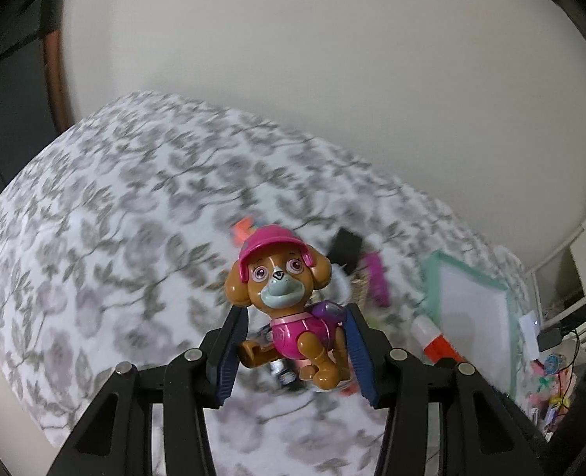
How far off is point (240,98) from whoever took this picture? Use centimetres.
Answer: Somewhere near 48.6 centimetres.
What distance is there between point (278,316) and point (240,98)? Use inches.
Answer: Around 21.4 inches.
